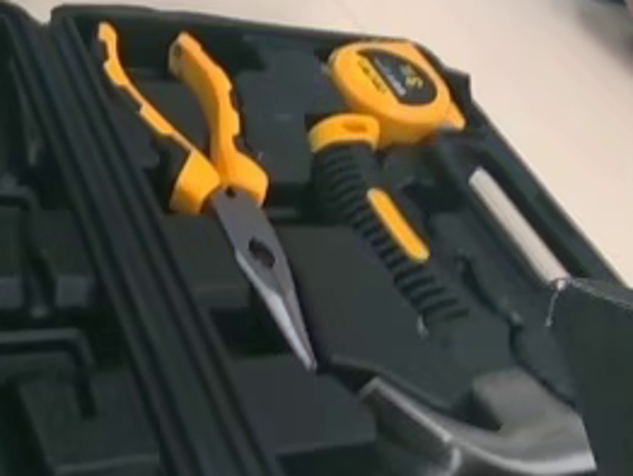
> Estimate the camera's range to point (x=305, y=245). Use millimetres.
304 mm.
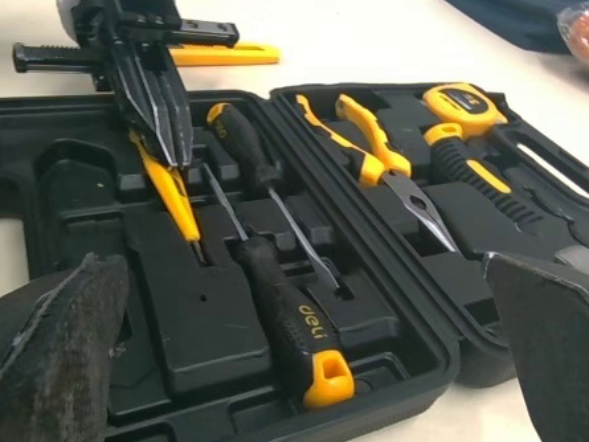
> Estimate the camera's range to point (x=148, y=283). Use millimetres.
207 mm.
